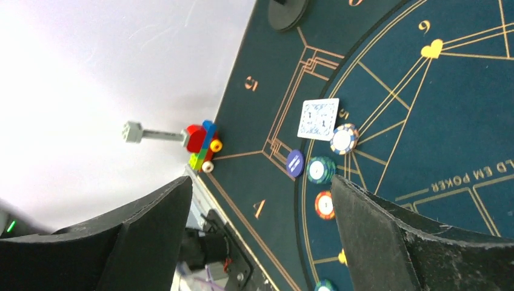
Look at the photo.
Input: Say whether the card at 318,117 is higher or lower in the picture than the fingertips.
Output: Higher.
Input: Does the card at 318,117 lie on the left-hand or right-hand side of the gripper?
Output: Right.
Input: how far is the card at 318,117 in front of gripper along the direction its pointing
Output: 25.0 cm.
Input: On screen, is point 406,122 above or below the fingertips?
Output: Above.
